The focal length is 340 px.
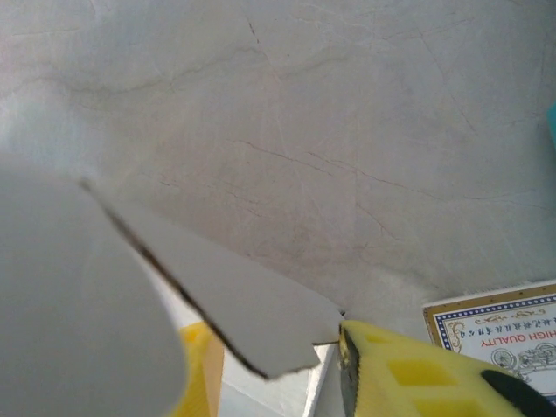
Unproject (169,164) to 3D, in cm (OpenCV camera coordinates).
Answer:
(-7.4, -3.0, 23.4)

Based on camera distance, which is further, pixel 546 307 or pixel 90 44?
pixel 90 44

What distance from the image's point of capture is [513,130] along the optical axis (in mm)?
156

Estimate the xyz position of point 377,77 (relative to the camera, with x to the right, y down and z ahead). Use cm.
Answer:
(5.3, -7.0, 18.4)

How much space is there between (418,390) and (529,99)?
154 mm

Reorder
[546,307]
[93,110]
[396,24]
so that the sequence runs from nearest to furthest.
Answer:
[546,307] → [396,24] → [93,110]

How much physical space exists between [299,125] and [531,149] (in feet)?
0.369

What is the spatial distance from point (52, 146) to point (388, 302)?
293mm

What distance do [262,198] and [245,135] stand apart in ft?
0.137

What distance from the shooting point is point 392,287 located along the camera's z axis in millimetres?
168

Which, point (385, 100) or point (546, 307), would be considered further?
point (385, 100)

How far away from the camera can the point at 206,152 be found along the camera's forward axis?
8.76 inches

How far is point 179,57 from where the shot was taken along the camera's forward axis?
0.243 metres

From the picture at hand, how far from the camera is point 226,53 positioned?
227mm

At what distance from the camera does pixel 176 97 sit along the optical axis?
0.239m

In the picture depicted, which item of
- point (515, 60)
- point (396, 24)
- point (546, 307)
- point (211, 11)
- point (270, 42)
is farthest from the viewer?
point (211, 11)

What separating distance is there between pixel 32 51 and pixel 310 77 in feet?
0.944

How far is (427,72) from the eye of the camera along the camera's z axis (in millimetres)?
174

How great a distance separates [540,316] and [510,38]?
0.411 feet

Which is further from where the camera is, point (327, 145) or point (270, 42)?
point (270, 42)

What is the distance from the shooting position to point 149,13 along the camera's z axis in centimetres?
26.2

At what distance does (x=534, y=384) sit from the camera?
4.99 inches

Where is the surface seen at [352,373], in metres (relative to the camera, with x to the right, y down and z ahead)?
(0.018, 0.039, 0.080)
